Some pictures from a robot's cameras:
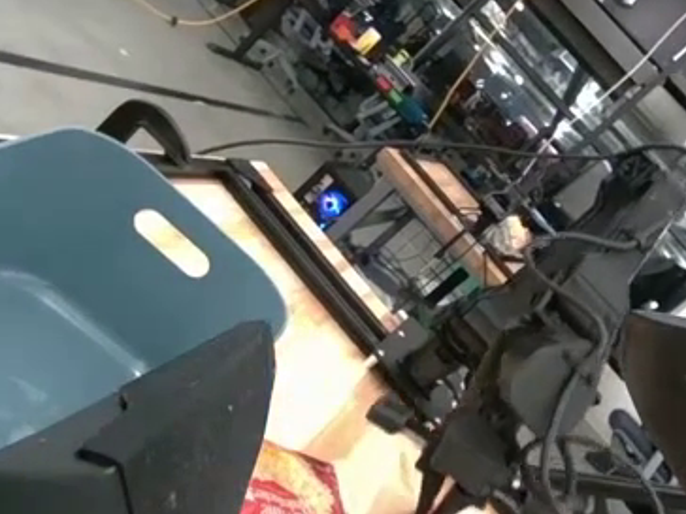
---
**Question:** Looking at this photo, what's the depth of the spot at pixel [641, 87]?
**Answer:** 15.0ft

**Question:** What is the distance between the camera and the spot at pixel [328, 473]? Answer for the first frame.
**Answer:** 1.7ft

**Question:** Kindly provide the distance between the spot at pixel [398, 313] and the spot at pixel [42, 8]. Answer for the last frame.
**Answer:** 11.1ft

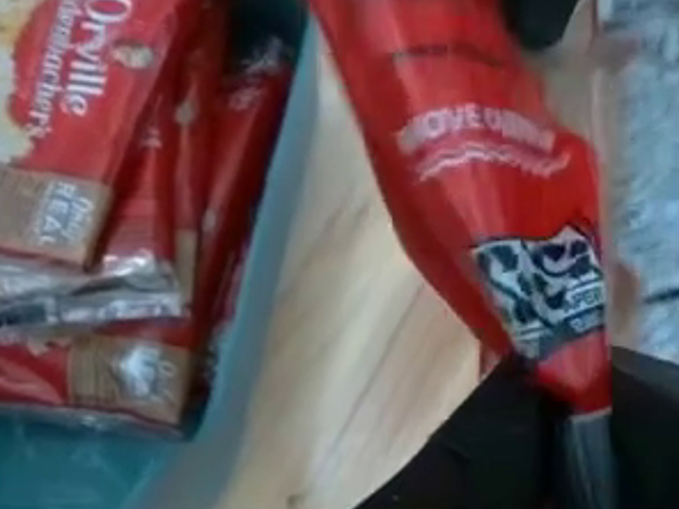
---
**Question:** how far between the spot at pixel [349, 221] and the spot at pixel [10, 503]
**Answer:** 0.6ft

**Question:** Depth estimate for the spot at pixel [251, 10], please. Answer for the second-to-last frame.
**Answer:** 17.9ft

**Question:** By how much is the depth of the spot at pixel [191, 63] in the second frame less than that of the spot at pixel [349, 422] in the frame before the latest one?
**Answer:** 1.1ft

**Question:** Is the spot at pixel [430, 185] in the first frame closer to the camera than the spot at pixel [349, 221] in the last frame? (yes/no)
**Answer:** no

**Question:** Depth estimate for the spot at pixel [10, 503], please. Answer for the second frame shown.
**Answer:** 1.1ft

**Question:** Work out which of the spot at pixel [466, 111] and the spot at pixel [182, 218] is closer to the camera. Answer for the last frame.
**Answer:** the spot at pixel [466, 111]

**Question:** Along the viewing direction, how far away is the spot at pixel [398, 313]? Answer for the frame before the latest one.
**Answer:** 3.2ft

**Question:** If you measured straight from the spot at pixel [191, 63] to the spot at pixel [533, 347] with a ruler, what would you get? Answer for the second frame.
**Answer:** 0.9ft

